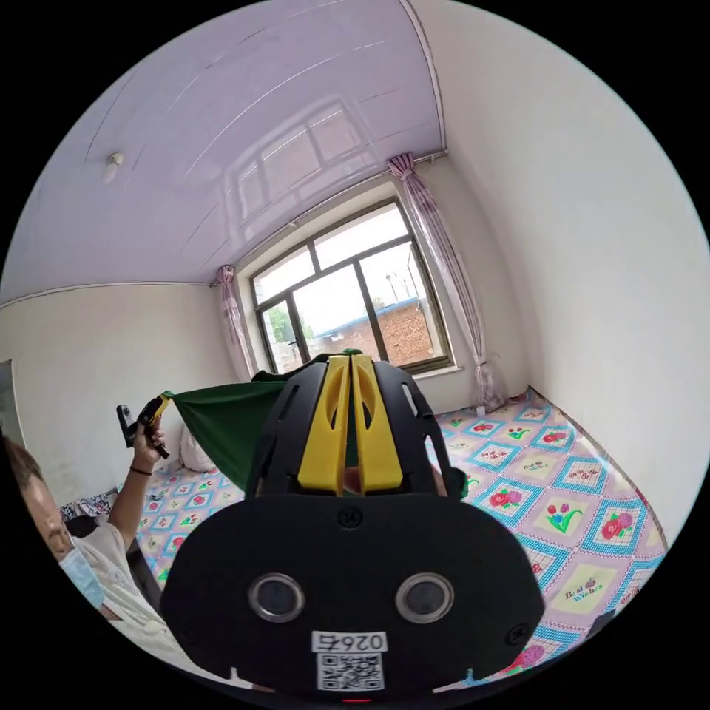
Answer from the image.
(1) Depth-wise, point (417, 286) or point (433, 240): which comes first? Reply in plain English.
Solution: Point (433, 240) is closer to the camera.
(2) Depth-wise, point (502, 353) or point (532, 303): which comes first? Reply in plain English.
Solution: Point (532, 303) is closer to the camera.
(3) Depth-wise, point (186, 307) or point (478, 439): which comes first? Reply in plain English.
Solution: Point (478, 439) is closer to the camera.
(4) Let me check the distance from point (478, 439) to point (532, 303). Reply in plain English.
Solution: About 1.12 m apart.
